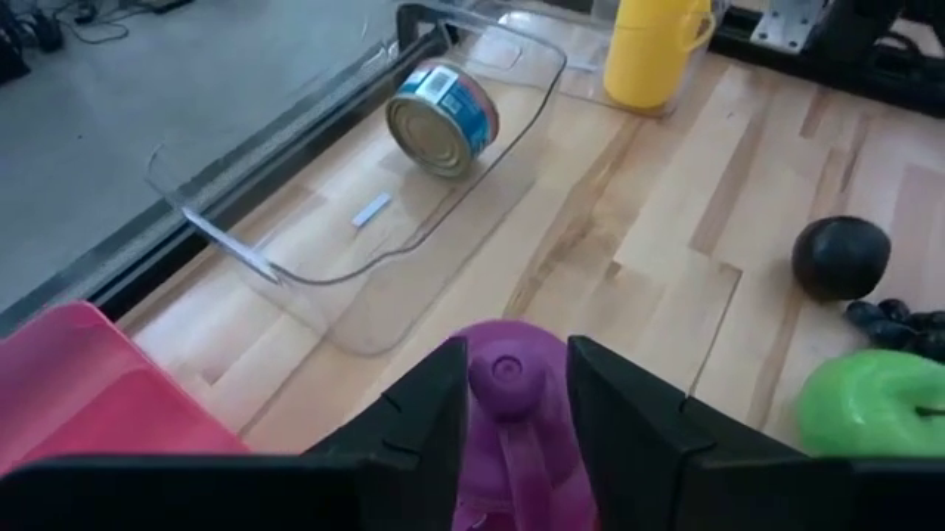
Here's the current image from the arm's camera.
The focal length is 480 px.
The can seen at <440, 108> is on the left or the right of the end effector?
Left, judging by the image.
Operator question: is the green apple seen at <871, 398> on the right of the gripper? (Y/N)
Y
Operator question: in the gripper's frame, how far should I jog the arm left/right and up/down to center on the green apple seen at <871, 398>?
It's 185 mm right and 85 mm down in the gripper's frame.
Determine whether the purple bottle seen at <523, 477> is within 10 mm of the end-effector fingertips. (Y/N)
N
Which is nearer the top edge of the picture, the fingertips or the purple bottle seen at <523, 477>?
The fingertips are closer to the top edge than the purple bottle seen at <523, 477>.
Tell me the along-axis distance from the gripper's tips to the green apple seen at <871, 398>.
Approximately 102 mm.
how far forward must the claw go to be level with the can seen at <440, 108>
About 268 mm along the axis.
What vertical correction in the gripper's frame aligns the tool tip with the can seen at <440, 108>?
For the arm to point straight at the can seen at <440, 108>, its up/down shift in the tool frame is 47 mm up.
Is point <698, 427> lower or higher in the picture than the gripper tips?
In the picture, point <698, 427> appears lower than the gripper tips.
